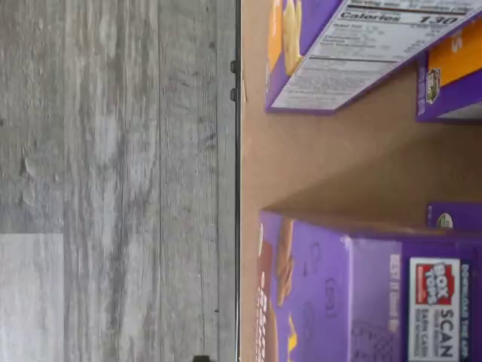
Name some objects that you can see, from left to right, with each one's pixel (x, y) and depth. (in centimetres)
purple snack box: [324, 55], 18.0 cm
purple snack box: [333, 293], 12.3 cm
purple snack box: [459, 216], 27.3 cm
purple snack box: [459, 101], 26.4 cm

